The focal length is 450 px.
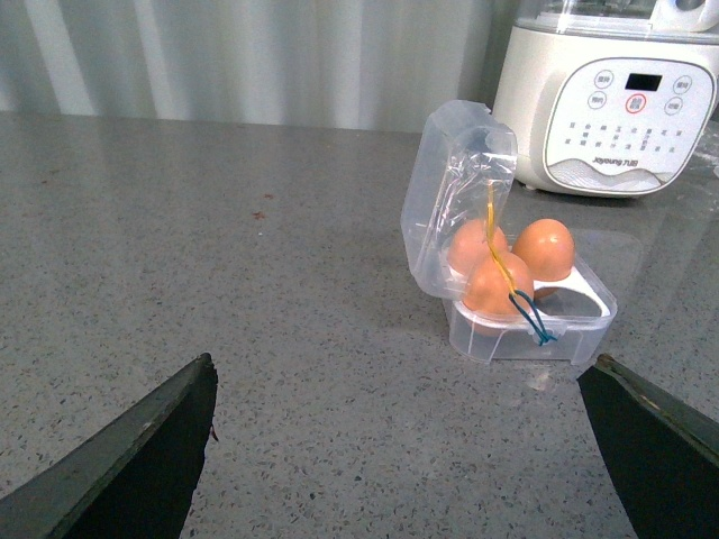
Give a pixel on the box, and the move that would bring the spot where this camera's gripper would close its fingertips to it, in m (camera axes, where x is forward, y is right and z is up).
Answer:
(528,326), offset (0.150, 0.086, -0.007)

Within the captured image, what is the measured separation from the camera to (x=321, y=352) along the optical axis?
0.899 ft

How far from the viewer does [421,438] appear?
0.223 meters

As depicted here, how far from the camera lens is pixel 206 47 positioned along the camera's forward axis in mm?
672

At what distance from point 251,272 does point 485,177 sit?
20.9 centimetres

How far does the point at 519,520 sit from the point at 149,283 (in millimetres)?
282

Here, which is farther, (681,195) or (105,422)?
(681,195)

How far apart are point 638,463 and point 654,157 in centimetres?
47.4

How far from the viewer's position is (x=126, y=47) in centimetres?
67.3

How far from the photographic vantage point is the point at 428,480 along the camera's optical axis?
0.204 m

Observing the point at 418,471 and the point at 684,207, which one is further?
the point at 684,207

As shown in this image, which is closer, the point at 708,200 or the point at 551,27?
the point at 551,27

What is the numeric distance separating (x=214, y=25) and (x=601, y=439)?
742mm

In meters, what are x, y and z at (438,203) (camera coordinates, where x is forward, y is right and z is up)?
(0.222, 0.039, 0.036)

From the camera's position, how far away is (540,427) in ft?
0.763

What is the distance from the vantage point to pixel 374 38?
2.166 feet

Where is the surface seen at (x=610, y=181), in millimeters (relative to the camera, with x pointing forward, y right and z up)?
(472, 267, 101)

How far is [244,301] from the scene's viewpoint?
0.316m
